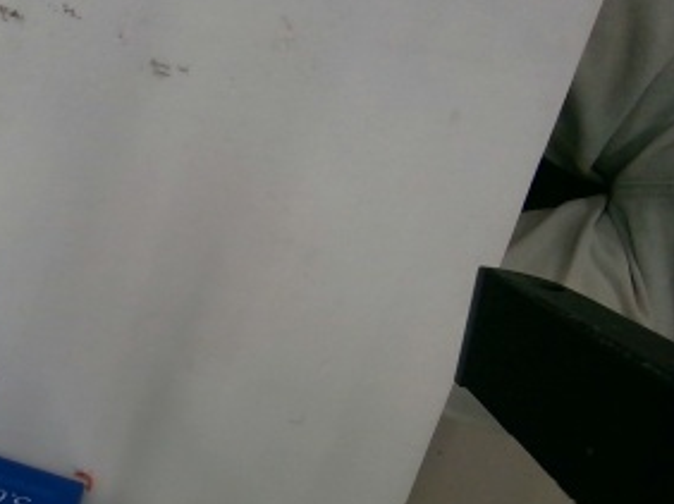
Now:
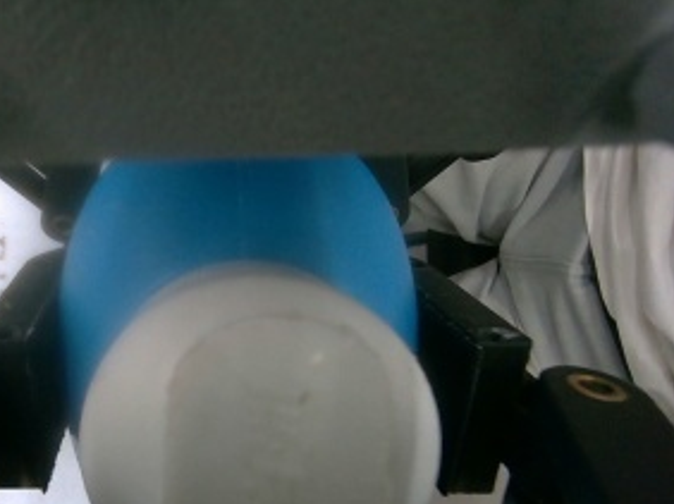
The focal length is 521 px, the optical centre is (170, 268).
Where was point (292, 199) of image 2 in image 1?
out of view
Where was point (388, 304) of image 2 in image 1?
out of view
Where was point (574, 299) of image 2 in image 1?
out of view
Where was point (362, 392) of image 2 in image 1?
out of view
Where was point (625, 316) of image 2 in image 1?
out of view
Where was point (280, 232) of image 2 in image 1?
out of view
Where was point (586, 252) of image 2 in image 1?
out of view
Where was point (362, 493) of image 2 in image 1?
out of view
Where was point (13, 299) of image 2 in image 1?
on the gripper
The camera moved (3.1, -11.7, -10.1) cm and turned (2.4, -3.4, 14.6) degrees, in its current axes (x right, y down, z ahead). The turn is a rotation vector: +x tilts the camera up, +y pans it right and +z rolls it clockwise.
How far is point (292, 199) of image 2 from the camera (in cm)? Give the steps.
Match in image 1: out of view, so can't triangulate
Estimated depth ≈ 7.5 cm
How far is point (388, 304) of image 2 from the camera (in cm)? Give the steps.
Match in image 1: out of view, so can't triangulate
Estimated depth ≈ 7.8 cm
